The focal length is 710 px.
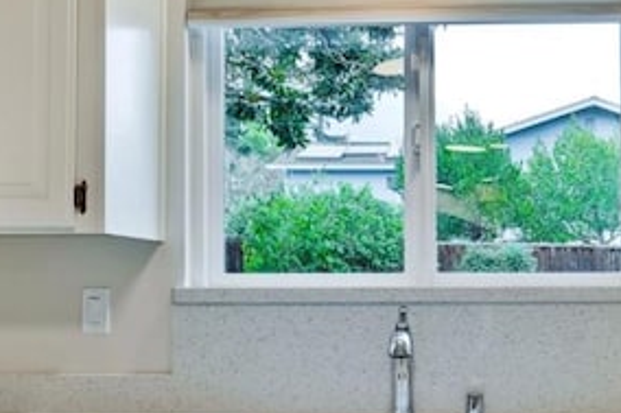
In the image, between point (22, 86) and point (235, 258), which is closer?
point (22, 86)

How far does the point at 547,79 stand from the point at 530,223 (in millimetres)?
392

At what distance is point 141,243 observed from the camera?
1.91m

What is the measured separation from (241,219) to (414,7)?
71 centimetres

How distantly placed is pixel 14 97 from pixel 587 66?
139 cm

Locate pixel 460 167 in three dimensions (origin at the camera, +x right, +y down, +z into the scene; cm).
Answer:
(41, -10, 190)

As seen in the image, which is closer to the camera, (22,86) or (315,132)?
(22,86)

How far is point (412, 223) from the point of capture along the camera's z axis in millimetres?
1888

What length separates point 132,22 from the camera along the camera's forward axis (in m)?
1.77

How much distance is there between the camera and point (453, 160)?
1906 mm

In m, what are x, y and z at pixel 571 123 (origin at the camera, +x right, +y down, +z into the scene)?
(0.70, -0.22, 1.87)

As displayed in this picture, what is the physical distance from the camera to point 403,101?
1942 millimetres

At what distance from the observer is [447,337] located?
176cm

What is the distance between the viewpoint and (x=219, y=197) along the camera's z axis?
200 centimetres

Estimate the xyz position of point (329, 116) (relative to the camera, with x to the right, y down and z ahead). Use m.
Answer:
(0.06, -0.24, 1.98)

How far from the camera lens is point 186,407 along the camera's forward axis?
6.03 ft

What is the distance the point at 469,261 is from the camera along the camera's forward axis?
1870 mm

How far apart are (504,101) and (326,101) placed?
477mm

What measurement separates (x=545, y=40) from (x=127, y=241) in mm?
1219

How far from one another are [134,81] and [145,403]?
79cm
